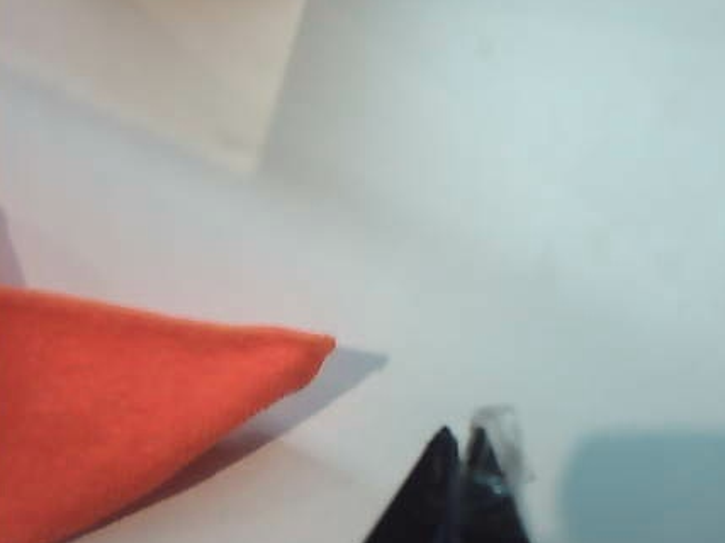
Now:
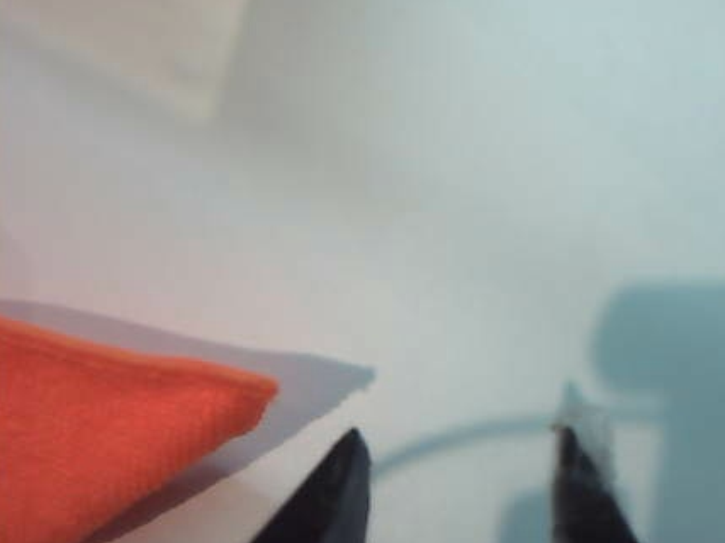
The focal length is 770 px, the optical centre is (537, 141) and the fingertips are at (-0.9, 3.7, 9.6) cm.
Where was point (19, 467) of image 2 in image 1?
[128, 417]
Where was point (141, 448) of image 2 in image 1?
[231, 395]
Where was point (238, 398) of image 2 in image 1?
[305, 353]
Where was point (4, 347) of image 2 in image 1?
[117, 326]
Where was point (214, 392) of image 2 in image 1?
[288, 350]
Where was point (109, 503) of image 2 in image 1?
[203, 437]
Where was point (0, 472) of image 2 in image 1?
[111, 422]
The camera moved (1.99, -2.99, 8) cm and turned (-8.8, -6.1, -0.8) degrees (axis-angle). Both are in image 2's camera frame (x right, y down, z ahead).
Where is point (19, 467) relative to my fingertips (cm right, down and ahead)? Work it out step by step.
Same point in image 1: (128, 417)
Lens distortion: small
With the camera's turn undone = (128, 417) rotated by (8.8, 6.1, 0.8) degrees = (239, 275)
Shift in x = 239 − 19 = 220 px
Pixels from centre = 239 − 537 = -298 px
Depth = (focal length × move right − pixels from centre × move ahead) ÷ shift = (770 × 1.99 − (-298) × 8) ÷ 220 = (1532.3 − (-2384)) ÷ 220 = 3916.3 ÷ 220 = 17.8 cm
Right of the camera = (x − centre x) × depth ÷ focal length = (19 − 537) × 17.8 ÷ 770 = -12.0 cm
Down from the camera = (y − centre y) × depth ÷ focal length = (467 − 141) × 17.8 ÷ 770 = 7.5 cm
Offset = (right, down, depth) − fingertips = (-12.0, 7.5, 17.8) − (-0.9, 3.7, 9.6) = (-11.1, 3.8, 8.2) cm
Would closing now pinch that exact spot? no
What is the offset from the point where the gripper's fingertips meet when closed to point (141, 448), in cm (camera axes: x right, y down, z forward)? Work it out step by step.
Same point in image 1: (231, 395)
Lens distortion: small
With the camera's turn undone = (231, 395) rotated by (8.8, 6.1, 0.8) degrees = (329, 259)
Shift in y = 259 − 448 = -189 px
Pixels from centre = 259 − 141 = 118 px
Depth = (focal length × move down − pixels from centre × move ahead) ÷ shift = (770 × (-2.99) − 118 × 8) ÷ (-189) = (-2302.3 − 944) ÷ (-189) = -3246.3 ÷ (-189) = 17.2 cm
Right of the camera = (x − centre x) × depth ÷ focal length = (141 − 537) × 17.2 ÷ 770 = -8.8 cm
Down from the camera = (y − centre y) × depth ÷ focal length = (448 − 141) × 17.2 ÷ 770 = 6.9 cm
Offset = (right, down, depth) − fingertips = (-8.8, 6.9, 17.2) − (-0.9, 3.7, 9.6) = (-7.9, 3.2, 7.6) cm
Would closing now pinch that exact spot? no
